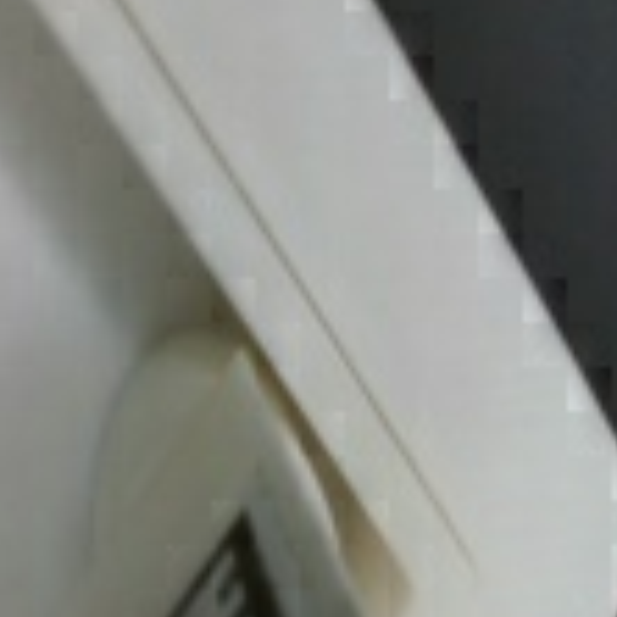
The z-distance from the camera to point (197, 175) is 10.7 cm.
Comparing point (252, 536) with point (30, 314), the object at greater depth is point (30, 314).
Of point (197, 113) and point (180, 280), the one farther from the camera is point (180, 280).
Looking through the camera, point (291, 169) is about 11.0 cm away.
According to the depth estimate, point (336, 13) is 10.9 cm from the camera.
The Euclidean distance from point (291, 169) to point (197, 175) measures 1.2 cm.
